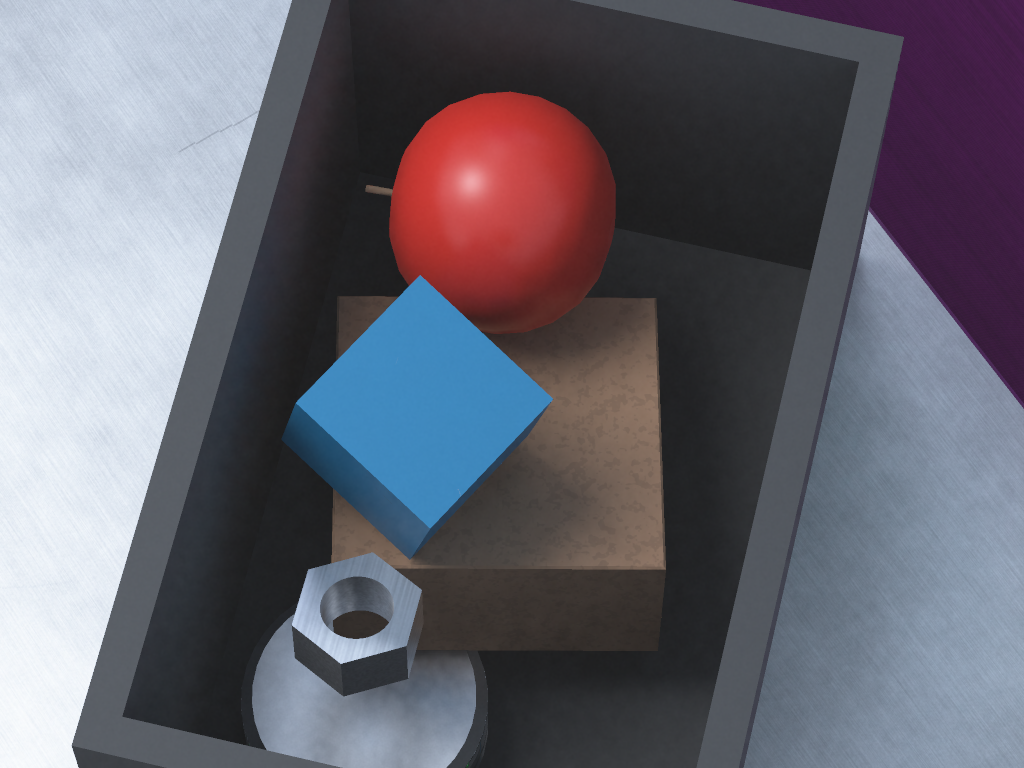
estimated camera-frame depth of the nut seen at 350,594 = 1.3 metres.
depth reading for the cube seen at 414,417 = 1.3 metres.
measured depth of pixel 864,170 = 1.3 metres.
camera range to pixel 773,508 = 1.2 metres.
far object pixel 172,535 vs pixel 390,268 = Pixel 390,268.
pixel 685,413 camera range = 1.4 metres.
